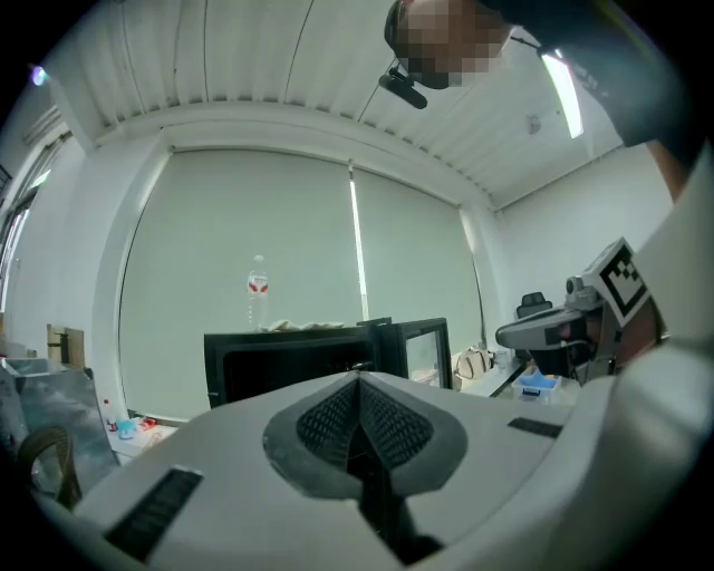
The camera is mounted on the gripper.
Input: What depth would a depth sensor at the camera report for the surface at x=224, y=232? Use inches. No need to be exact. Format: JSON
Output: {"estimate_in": 38}
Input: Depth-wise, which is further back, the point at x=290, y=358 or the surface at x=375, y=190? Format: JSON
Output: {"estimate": "surface at x=375, y=190"}
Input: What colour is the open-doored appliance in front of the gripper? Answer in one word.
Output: Black
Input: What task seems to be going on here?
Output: Someone seems to be using a gripper near an open black appliance, though the exact task isn't clear.
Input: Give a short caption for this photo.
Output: Wide-angle gripper view of a white room
